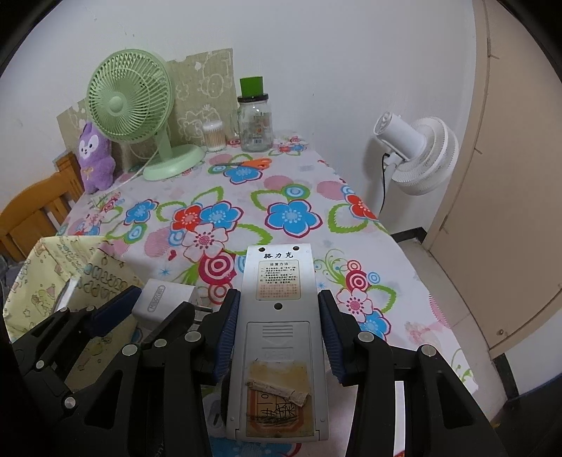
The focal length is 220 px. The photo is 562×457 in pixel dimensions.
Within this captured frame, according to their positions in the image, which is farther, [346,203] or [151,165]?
[151,165]

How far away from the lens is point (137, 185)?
0.436m

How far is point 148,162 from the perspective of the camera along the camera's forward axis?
45.1 centimetres

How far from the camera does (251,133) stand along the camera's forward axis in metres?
0.454

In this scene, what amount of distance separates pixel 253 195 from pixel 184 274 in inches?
6.95

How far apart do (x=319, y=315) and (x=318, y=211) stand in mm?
233

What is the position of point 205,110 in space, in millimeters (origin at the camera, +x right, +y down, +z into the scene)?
(-208, -367, 504)

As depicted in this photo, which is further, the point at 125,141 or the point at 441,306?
the point at 441,306

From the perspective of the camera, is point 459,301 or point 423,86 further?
point 459,301

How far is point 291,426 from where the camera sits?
0.065 m

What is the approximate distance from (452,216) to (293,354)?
127.1 centimetres

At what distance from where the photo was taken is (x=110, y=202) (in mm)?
395

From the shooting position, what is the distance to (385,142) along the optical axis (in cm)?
54.9

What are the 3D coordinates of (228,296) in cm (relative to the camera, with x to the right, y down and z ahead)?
(-2.7, 3.0, 11.1)

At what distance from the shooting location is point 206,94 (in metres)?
0.473

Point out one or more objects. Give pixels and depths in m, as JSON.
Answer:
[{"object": "grey remote control", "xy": [278, 338], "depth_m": 0.098}]

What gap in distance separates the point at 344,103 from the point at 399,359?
72.0 cm

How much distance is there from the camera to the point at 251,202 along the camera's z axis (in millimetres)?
343
